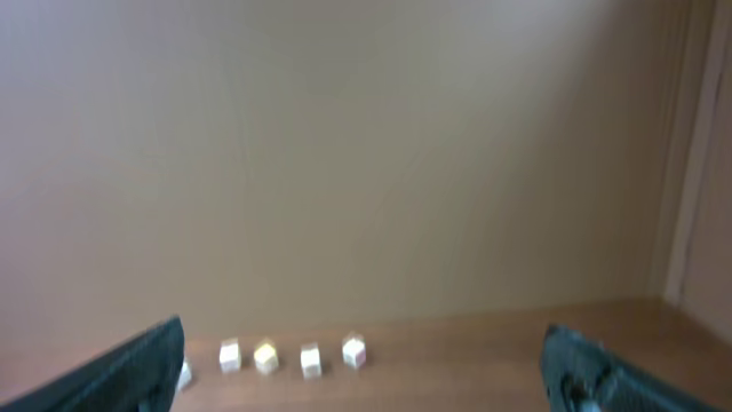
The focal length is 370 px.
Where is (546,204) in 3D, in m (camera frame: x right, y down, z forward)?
(0.329, -0.001, 0.663)

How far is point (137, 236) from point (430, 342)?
22.58 inches

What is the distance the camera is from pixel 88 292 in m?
0.72

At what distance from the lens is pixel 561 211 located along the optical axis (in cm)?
66.7

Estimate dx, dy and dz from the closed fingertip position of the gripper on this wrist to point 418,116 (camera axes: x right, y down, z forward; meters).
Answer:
(0.092, -0.182, 0.521)

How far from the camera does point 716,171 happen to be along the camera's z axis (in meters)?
0.60

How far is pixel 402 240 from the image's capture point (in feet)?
2.25

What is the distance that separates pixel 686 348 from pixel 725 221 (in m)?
0.21

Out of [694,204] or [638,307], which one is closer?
[694,204]

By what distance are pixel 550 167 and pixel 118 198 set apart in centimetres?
76.9

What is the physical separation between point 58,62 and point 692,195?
108.4 cm

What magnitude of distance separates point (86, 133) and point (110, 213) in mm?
145

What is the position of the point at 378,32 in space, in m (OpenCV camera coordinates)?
(0.024, -0.267, 0.575)

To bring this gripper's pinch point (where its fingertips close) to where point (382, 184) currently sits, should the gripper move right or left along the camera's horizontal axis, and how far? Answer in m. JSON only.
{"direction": "right", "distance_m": 0.035}

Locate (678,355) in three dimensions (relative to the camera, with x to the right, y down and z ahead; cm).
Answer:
(50.0, 23.8, 58.2)

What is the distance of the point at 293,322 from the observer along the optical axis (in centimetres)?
74.0

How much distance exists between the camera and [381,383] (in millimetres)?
592

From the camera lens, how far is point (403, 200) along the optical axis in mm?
662

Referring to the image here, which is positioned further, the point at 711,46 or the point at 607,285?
the point at 607,285

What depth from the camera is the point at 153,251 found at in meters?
0.69

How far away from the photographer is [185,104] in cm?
61.0

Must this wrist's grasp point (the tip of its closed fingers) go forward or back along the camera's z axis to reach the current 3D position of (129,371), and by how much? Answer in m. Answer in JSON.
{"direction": "back", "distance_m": 0.022}

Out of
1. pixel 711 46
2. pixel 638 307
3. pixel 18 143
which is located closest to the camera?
pixel 711 46

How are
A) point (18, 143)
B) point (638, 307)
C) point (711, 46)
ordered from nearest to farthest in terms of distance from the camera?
point (711, 46) → point (18, 143) → point (638, 307)

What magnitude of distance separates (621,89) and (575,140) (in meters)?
0.10

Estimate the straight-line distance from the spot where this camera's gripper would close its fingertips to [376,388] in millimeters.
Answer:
554
